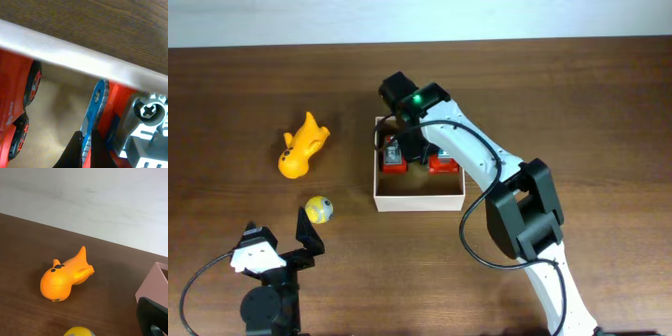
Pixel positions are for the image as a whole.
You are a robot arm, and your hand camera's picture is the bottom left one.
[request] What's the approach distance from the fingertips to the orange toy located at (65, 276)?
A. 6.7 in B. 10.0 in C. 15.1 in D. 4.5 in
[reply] A.
